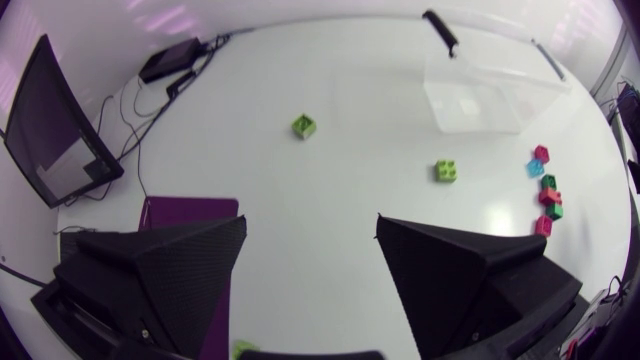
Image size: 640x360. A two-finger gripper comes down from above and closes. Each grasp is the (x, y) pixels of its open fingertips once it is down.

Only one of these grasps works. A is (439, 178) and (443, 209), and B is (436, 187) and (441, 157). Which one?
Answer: B

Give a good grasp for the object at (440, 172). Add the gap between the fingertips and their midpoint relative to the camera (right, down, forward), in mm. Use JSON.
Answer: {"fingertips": [[429, 172], [458, 172]], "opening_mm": 56, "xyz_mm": [220, 16, 325]}

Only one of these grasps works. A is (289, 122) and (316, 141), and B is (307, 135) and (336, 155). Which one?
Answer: A

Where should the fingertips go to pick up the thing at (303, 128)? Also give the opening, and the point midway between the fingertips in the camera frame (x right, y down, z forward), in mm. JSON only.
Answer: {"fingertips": [[289, 140], [316, 116]], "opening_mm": 70, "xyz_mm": [-14, -64, 411]}

